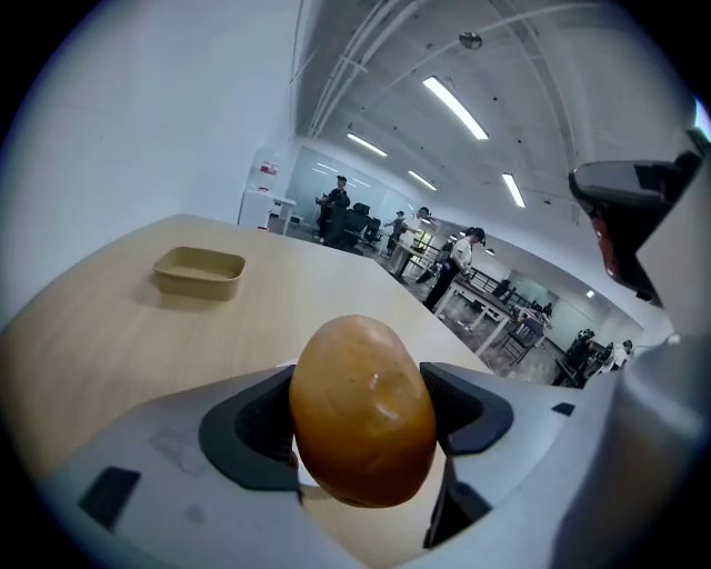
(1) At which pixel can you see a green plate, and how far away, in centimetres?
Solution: I don't see any green plate in this image.
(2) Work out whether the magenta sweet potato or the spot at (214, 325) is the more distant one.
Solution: The camera can't see the magenta sweet potato from here.
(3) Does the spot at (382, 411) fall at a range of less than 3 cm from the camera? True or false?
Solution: false
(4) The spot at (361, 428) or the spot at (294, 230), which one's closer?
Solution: the spot at (361, 428)
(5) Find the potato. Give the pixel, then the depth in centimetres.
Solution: (361, 411), 7 cm
